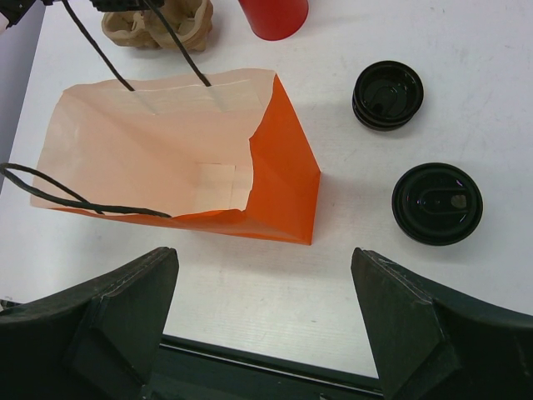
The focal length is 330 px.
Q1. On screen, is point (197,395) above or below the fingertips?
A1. Below.

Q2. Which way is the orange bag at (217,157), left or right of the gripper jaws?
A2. Left.

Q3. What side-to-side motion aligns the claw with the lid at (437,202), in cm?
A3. Right 18.0 cm.

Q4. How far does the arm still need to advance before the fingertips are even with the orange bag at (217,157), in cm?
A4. 28.0 cm.

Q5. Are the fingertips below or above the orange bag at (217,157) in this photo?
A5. Below.

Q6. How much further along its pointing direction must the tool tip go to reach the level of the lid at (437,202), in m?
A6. 0.131 m.

